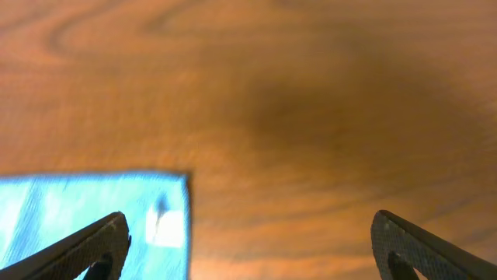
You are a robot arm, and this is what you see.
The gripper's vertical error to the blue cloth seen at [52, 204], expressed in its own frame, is 71 millimeters down.
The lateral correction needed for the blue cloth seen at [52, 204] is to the left.
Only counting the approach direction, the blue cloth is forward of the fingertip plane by 100 millimeters.
